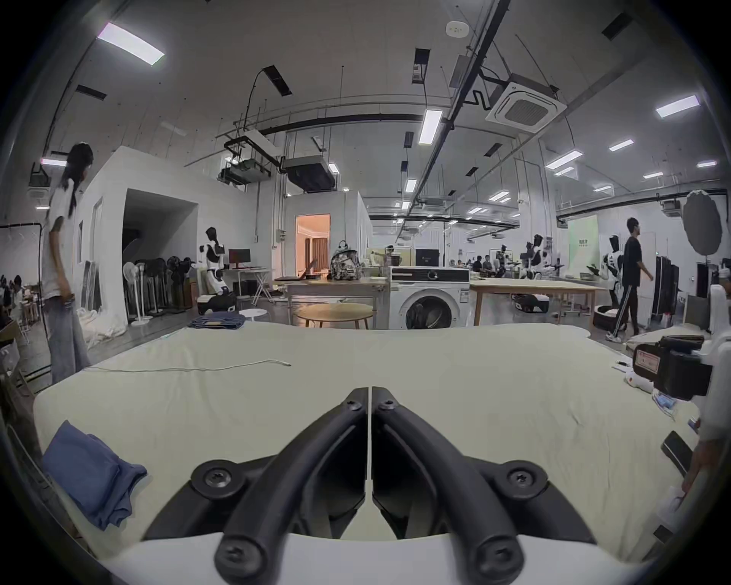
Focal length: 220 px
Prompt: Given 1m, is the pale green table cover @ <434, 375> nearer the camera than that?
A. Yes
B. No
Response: A

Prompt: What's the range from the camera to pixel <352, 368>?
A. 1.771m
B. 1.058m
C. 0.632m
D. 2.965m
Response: C

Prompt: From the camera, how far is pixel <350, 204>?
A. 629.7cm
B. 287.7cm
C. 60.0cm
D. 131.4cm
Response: A

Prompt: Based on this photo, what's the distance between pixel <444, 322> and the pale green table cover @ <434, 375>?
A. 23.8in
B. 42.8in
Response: B

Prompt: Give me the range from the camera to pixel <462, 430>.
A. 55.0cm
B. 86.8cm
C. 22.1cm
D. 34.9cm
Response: D

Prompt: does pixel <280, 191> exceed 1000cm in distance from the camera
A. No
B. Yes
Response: A

